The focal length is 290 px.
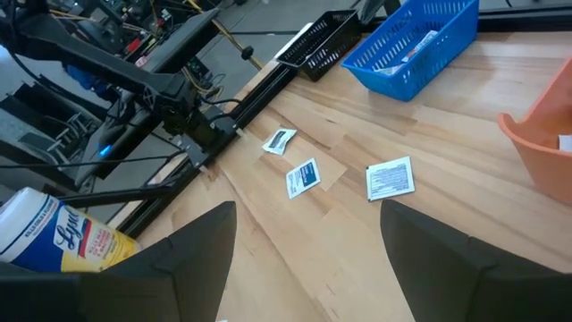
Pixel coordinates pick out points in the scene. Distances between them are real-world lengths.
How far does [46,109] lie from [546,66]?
218.60 inches

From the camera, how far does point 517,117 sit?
27.7 cm

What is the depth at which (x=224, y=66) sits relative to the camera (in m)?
4.131

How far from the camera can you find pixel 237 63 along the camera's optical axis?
392.1 cm

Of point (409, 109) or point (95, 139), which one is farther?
point (95, 139)

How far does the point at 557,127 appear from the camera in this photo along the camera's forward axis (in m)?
0.234

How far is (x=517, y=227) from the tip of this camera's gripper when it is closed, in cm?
20.8

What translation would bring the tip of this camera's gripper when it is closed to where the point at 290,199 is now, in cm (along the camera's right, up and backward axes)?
(0.0, -3.1, -28.6)

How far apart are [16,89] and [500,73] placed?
18.168 feet

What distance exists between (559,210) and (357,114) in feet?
0.836

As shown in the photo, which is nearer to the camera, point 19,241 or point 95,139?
point 19,241

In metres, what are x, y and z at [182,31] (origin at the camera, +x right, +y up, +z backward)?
(-0.391, 0.510, -1.120)

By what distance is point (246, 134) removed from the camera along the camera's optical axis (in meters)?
0.593

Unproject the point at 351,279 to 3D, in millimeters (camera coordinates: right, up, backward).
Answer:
(65, -112, -276)

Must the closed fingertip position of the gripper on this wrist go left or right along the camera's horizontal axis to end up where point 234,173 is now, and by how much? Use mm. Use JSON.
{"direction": "left", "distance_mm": 99}

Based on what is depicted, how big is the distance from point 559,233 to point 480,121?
0.132 meters

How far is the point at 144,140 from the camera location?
101.9cm

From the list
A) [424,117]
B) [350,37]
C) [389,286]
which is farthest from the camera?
[350,37]

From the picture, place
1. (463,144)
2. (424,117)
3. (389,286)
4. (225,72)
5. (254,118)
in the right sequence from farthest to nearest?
(225,72) > (254,118) > (424,117) > (463,144) > (389,286)

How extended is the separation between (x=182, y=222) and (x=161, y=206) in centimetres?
10.1

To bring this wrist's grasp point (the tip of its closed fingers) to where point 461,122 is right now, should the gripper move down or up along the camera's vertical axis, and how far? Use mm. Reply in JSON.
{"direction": "up", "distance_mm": 61}

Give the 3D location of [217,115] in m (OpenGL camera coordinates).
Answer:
(-0.145, 0.103, -0.638)

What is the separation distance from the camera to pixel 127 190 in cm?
56.6

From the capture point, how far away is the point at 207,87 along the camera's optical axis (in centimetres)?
372.2

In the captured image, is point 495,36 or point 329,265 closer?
point 329,265

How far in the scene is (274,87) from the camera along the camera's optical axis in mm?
618

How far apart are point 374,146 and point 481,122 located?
11.4 centimetres
